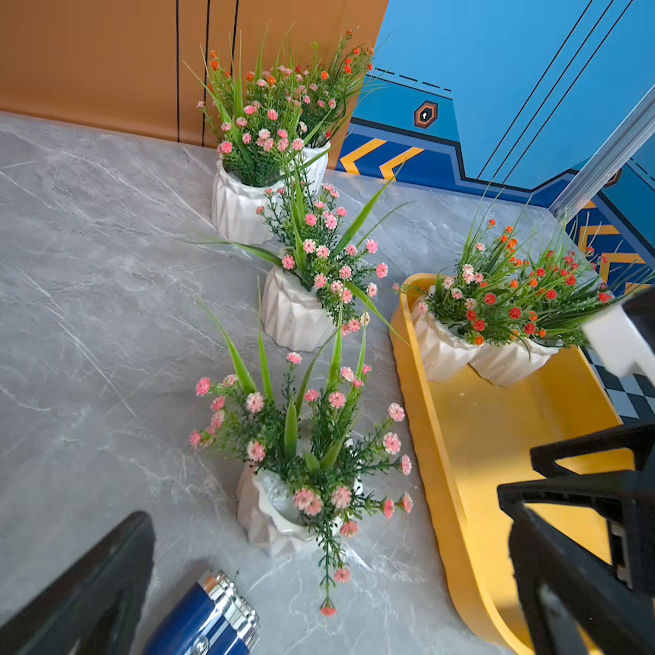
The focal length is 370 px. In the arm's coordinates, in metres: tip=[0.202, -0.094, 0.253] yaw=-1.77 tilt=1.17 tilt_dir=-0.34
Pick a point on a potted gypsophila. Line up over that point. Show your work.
Potted gypsophila: pixel (303, 496)
Spot straight below the gripper: (233, 595)
Error right in the image ≈ 0.022 m
Error up in the image ≈ 0.039 m
Image right, in the arm's axes = (cos(yaw), sin(yaw)) = (cos(-1.77), sin(-1.77)) = (-0.198, -0.980)
Image up, in the arm's axes = (-sin(yaw), cos(yaw)) = (0.980, -0.198)
Move = error right * image right + error up * image up = 0.022 * (-0.198, -0.980) + 0.039 * (0.980, -0.198) = (0.034, -0.029) m
New position = tip + move = (0.202, -0.094) + (0.034, -0.029) = (0.236, -0.123) m
Distance to move = sqrt(0.034^2 + (-0.029)^2) = 0.045 m
Lined up already (within 0.02 m)? 0.045 >= 0.02, so no
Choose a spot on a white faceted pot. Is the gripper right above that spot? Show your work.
White faceted pot: pixel (296, 321)
Spot straight below the gripper: (233, 595)
Error right in the image ≈ 0.025 m
Error up in the image ≈ 0.217 m
Image right, in the arm's axes = (cos(yaw), sin(yaw)) = (cos(-1.77), sin(-1.77)) = (-0.198, -0.980)
Image up, in the arm's axes = (-sin(yaw), cos(yaw)) = (0.980, -0.198)
Move = error right * image right + error up * image up = 0.025 * (-0.198, -0.980) + 0.217 * (0.980, -0.198) = (0.208, -0.067) m
New position = tip + move = (0.202, -0.094) + (0.208, -0.067) = (0.410, -0.161) m
Distance to move = sqrt(0.208^2 + (-0.067)^2) = 0.219 m
Lined up (within 0.02 m)? 0.219 >= 0.02, so no
